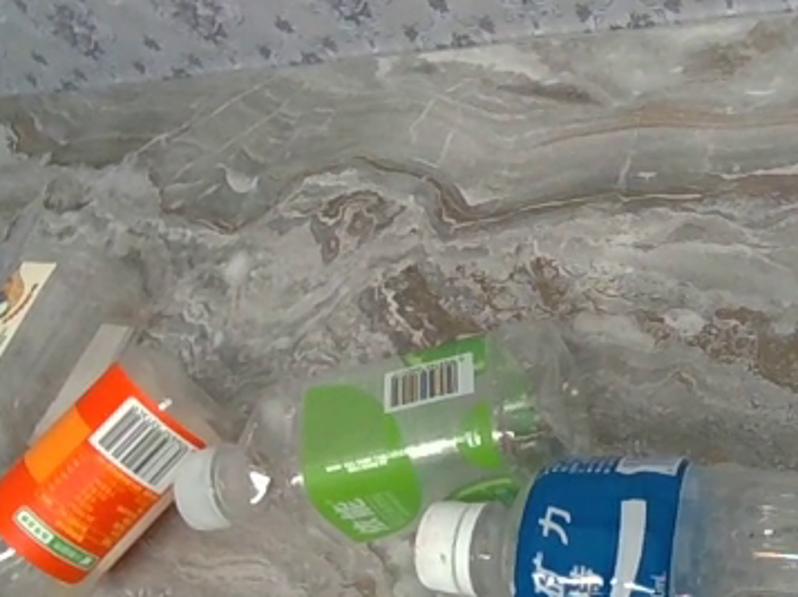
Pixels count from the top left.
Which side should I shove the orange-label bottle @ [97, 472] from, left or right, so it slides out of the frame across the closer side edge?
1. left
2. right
2
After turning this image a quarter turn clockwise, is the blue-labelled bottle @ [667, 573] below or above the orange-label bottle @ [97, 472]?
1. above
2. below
2
